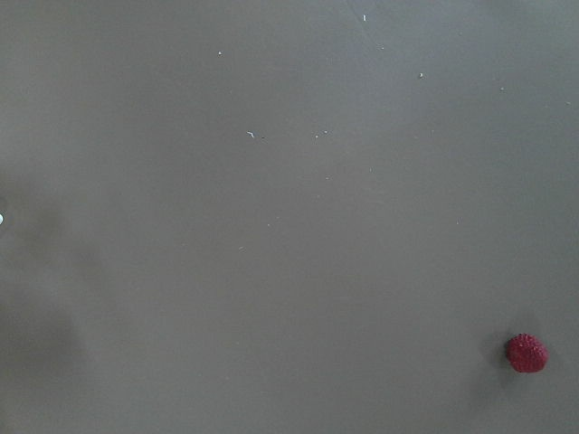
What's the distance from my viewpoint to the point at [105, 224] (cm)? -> about 36.4 cm
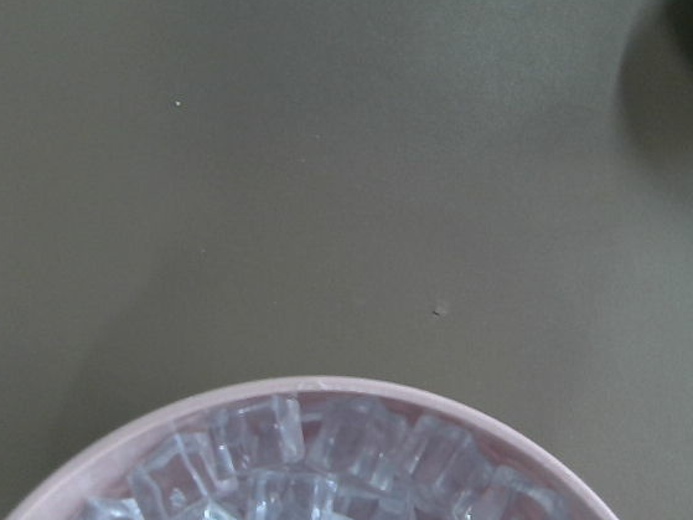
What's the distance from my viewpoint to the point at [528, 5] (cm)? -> about 25.6 cm
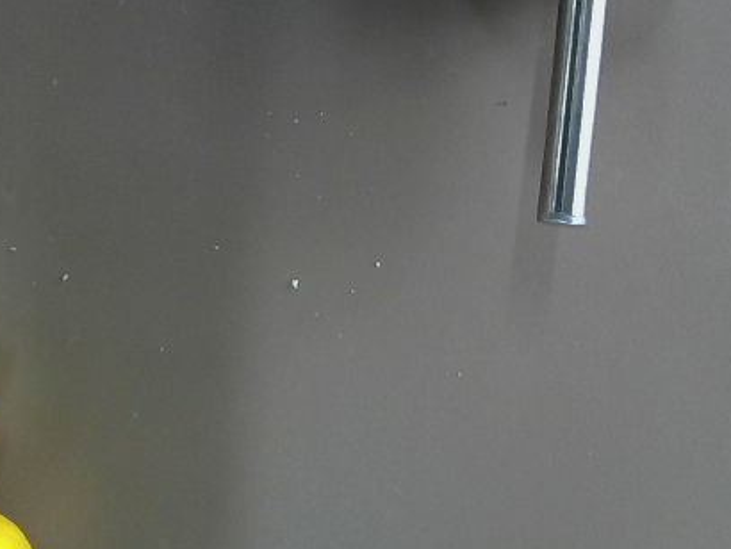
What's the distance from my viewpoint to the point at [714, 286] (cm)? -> about 36.4 cm
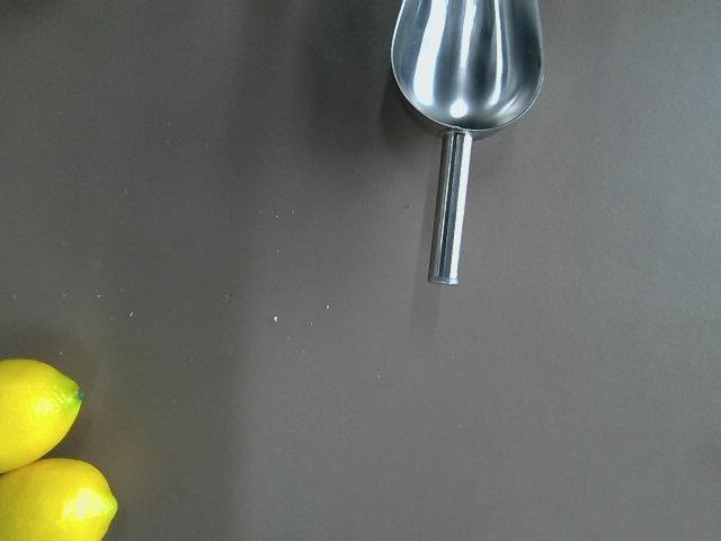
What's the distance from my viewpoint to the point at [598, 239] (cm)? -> about 37.7 cm
